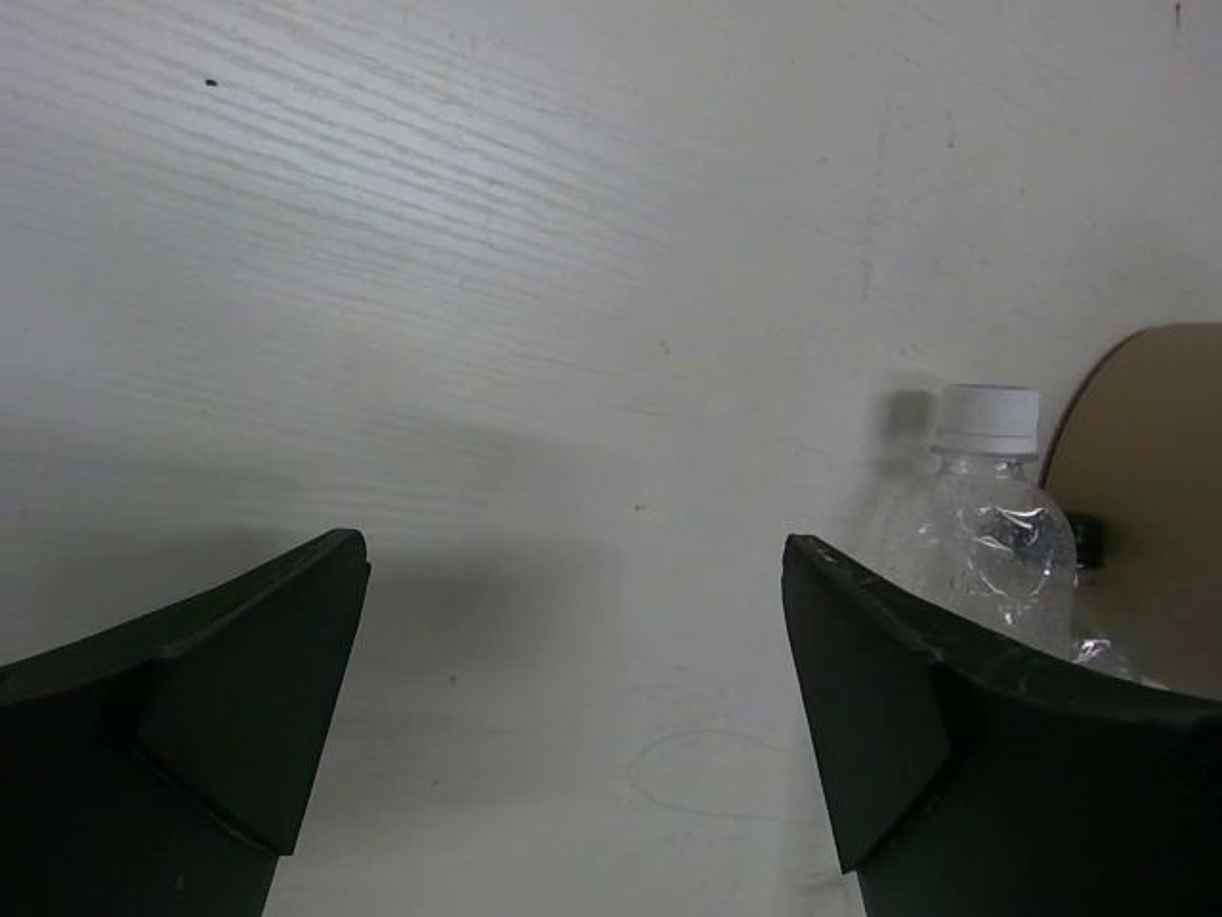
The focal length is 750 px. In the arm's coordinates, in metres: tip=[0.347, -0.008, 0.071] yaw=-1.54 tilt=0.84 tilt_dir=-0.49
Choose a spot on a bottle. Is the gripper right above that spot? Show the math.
Bottle: at (978, 543)
Going straight down, the gripper lands at: (468, 490)
Error right in the image: about 0.155 m
Error up in the image: about -0.026 m
Image right, in the arm's axes = (cos(yaw), sin(yaw)) = (cos(-1.54), sin(-1.54)) = (0.031, -1.000)
Image up, in the arm's axes = (-sin(yaw), cos(yaw)) = (1.000, 0.031)
Move = error right * image right + error up * image up = 0.155 * (0.031, -1.000) + (-0.026) * (1.000, 0.031) = (-0.021, -0.156) m
New position = tip + move = (0.347, -0.008) + (-0.021, -0.156) = (0.326, -0.164) m
Length of the move = sqrt((-0.021)^2 + (-0.156)^2) = 0.157 m
Lined up (within 0.02 m)? 0.157 >= 0.02, so no
